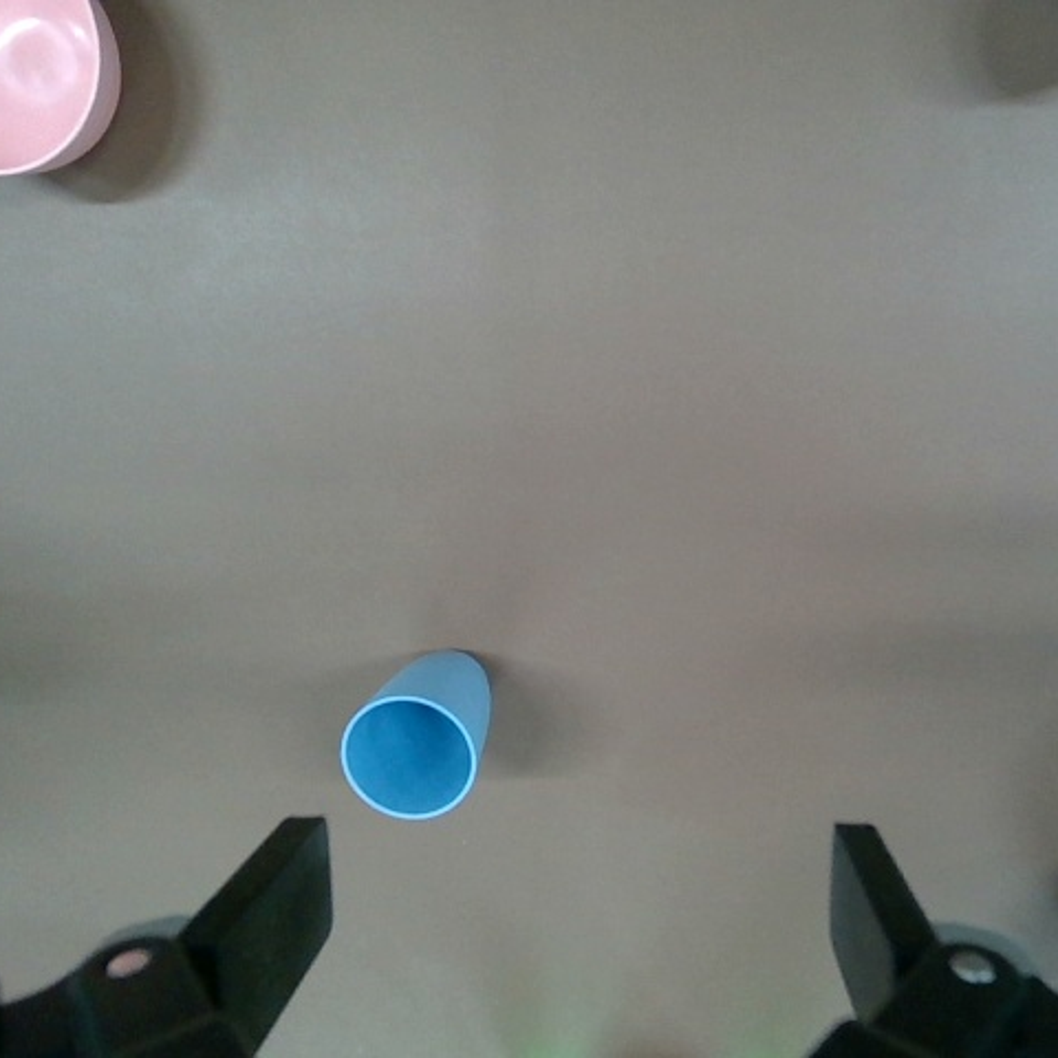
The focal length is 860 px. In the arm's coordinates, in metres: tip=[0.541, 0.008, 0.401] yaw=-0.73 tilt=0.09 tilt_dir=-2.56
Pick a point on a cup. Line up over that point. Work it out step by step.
Cup: pixel (411, 748)
Where the gripper would land: (635, 499)
Offset right in the image ≈ -0.147 m
Offset up in the image ≈ -0.154 m
Image right, in the arm's axes = (cos(yaw), sin(yaw)) = (cos(-0.73), sin(-0.73)) = (0.745, -0.667)
Image up, in the arm's axes = (-sin(yaw), cos(yaw)) = (0.667, 0.745)
Move = offset right × image right + offset up × image up = -0.147 × (0.745, -0.667) + (-0.154) × (0.667, 0.745) = (-0.212, -0.017) m
Goal = tip + move = (0.541, 0.008) + (-0.212, -0.017) = (0.329, -0.009) m
Length of the move = √((-0.212)² + (-0.017)²) = 0.213 m
Lined up before the move (within 0.02 m)? 0.213 ≥ 0.02, so no
